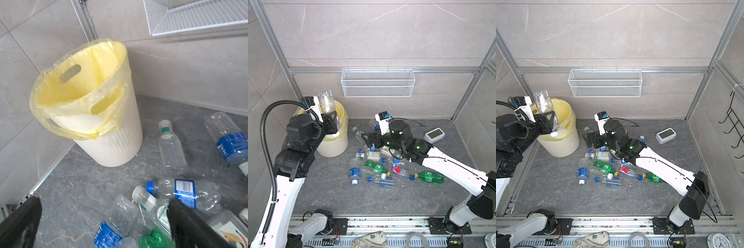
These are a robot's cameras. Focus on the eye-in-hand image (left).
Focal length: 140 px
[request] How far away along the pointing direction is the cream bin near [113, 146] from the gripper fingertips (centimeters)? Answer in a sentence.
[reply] For the fingertips to be even with the cream bin near [113, 146], the arm must advance 26.3 cm.
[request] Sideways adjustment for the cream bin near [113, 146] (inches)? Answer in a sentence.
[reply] With respect to the gripper tips, the lateral displacement of the cream bin near [113, 146] is 1.3 in right.
